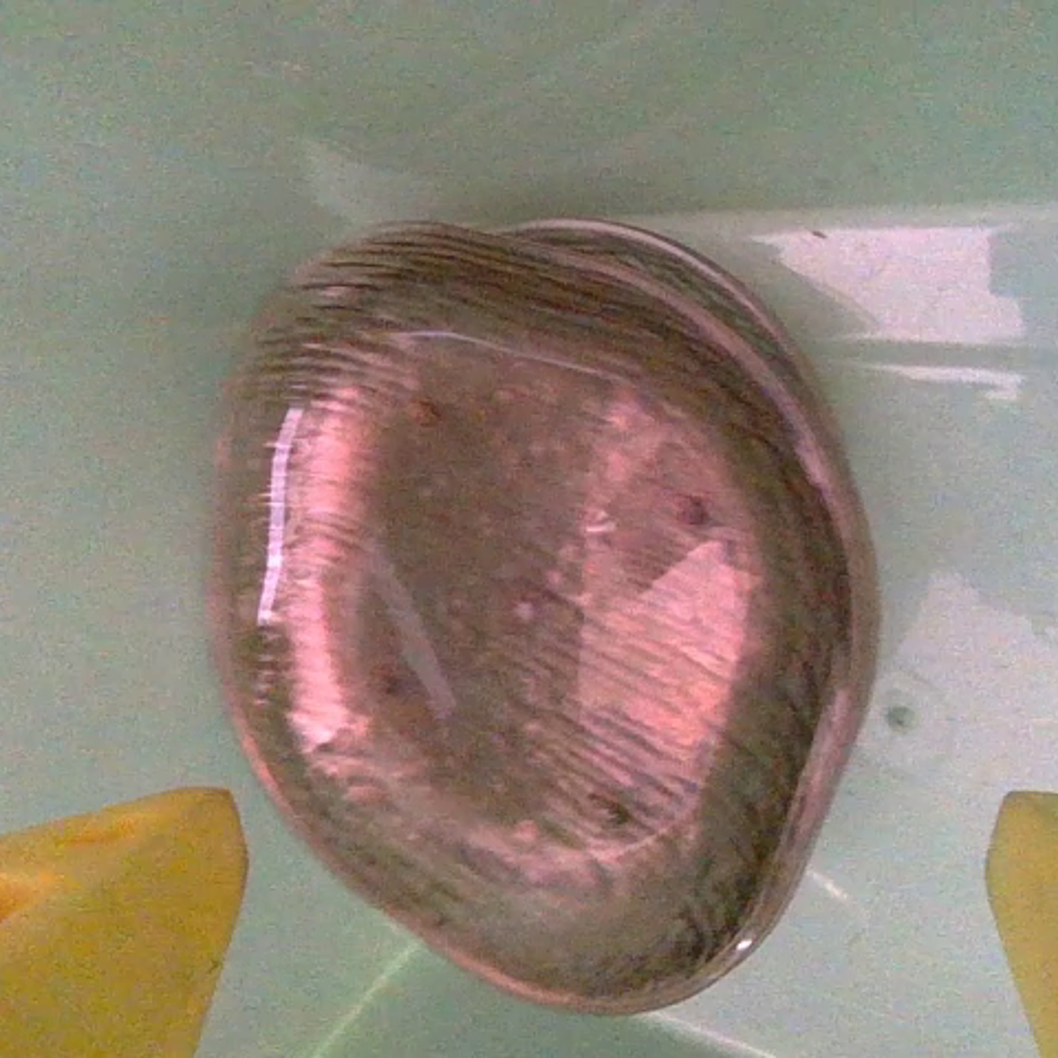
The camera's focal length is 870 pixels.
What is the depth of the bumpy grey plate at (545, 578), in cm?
17.1
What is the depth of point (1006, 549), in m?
0.16
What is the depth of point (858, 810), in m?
0.19
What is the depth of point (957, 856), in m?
0.18
